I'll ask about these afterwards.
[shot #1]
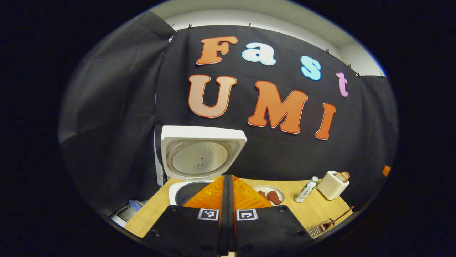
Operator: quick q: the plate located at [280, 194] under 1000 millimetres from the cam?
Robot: Yes.
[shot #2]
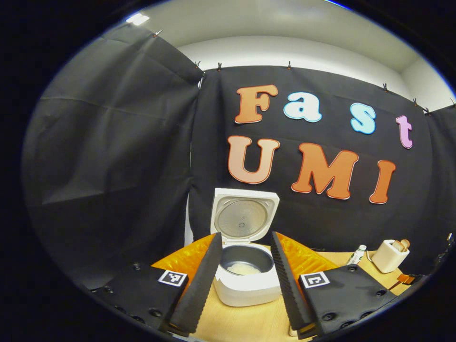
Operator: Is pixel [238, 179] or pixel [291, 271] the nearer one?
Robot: pixel [291, 271]
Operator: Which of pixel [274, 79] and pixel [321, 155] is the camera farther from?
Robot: pixel [274, 79]
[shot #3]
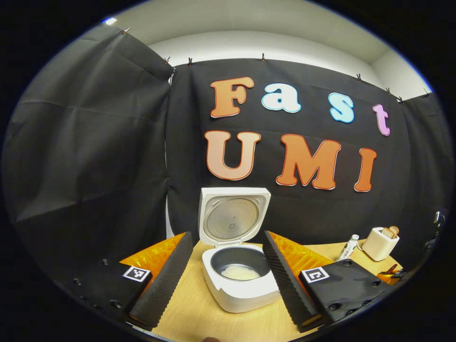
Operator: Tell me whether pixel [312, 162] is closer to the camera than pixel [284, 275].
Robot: No.
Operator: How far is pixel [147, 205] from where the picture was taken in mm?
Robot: 801
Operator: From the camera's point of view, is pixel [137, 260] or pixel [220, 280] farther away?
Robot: pixel [220, 280]
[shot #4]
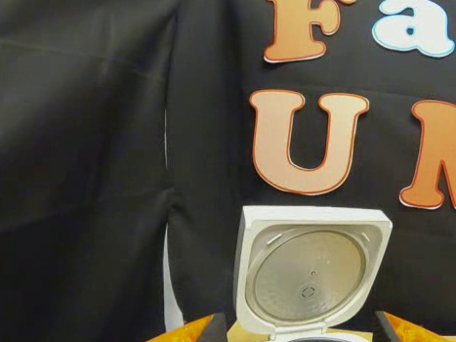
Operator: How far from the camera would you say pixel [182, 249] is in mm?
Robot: 1008
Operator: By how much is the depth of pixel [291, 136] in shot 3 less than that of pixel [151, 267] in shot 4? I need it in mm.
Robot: 160
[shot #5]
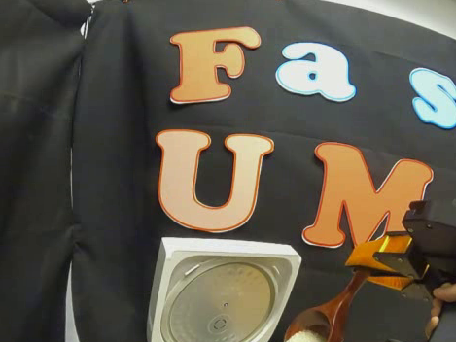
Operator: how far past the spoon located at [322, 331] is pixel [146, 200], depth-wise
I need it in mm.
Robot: 609
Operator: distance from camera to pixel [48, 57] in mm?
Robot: 809
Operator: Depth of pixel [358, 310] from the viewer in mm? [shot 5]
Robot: 764
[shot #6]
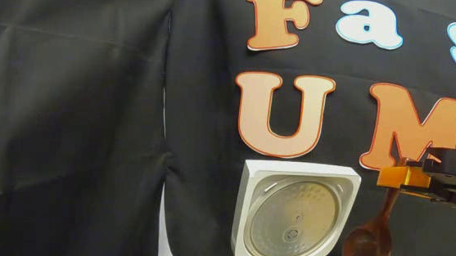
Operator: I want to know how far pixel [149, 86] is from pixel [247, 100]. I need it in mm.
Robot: 361
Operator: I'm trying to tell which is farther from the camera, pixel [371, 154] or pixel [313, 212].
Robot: pixel [371, 154]
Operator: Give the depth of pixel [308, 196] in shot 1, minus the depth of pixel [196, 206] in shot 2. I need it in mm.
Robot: -639
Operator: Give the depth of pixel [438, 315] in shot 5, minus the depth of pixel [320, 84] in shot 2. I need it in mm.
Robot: -531
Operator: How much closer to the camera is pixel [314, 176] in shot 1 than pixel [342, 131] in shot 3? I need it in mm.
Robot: 295
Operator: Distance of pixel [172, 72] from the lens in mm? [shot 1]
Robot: 710
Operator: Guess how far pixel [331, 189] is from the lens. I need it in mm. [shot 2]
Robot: 713
